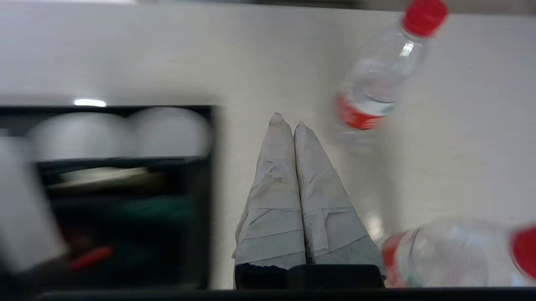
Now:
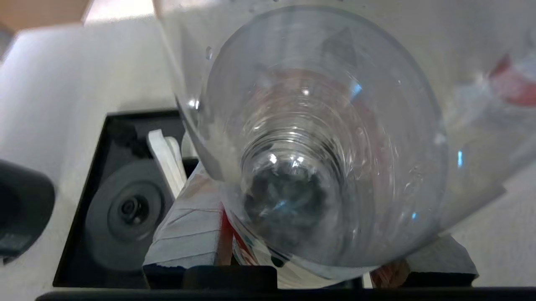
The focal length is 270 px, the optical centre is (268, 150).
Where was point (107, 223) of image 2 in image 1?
out of view
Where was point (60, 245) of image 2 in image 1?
out of view
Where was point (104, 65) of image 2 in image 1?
out of view
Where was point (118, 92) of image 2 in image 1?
out of view
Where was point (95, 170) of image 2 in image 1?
out of view
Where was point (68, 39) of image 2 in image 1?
out of view
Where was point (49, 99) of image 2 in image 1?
out of view
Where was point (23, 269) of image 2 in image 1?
out of view
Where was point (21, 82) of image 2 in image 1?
out of view
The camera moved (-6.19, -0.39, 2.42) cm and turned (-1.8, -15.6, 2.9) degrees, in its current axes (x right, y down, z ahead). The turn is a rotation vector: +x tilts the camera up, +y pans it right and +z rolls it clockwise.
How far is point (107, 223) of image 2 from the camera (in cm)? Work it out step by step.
In image 1: out of view, so can't triangulate
Depth by eye: about 33.7 cm
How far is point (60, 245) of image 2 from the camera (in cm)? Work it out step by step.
In image 1: out of view, so can't triangulate
Depth by eye: about 34.1 cm
